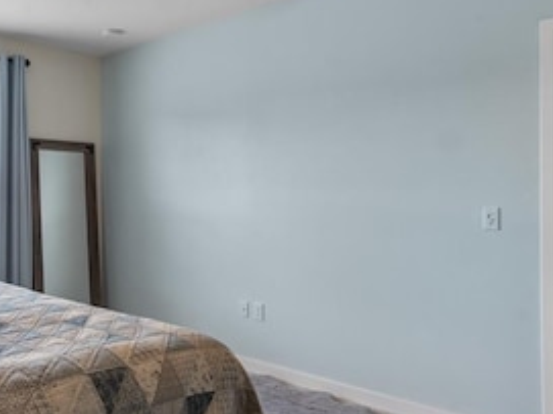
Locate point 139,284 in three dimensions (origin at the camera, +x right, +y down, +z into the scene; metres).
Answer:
(-1.18, 0.66, 4.66)

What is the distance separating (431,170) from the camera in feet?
10.7

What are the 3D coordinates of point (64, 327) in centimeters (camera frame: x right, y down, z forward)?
(-75, 42, 188)

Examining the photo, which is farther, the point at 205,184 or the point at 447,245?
the point at 205,184

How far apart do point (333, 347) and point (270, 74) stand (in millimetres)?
1822

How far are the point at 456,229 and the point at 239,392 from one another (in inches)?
69.9

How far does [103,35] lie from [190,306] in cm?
225

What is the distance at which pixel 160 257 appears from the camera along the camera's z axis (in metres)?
4.52

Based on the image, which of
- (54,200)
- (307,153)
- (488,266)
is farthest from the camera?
(54,200)

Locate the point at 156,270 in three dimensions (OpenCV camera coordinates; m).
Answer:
(-1.02, 0.52, 4.55)

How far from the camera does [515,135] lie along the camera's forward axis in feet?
9.81

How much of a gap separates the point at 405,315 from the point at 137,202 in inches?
93.5

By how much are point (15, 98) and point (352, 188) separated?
2618 mm

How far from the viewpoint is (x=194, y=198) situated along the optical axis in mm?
4286

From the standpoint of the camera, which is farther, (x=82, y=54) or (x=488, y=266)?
(x=82, y=54)

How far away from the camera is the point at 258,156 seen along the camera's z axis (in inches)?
154

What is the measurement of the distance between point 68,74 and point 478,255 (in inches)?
137

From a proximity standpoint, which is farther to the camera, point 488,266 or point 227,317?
point 227,317

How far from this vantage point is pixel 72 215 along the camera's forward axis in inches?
184

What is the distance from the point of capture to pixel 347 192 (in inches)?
139

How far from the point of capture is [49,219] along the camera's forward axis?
4.48 m

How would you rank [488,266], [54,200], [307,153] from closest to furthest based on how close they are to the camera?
[488,266] → [307,153] → [54,200]

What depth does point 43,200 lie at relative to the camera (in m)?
4.42
